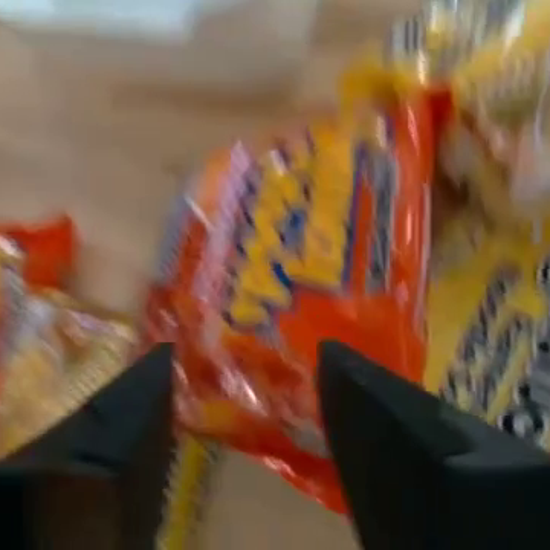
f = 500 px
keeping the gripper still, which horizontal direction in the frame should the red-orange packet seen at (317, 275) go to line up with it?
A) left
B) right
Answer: A
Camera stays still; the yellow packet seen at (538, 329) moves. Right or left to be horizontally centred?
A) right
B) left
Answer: B
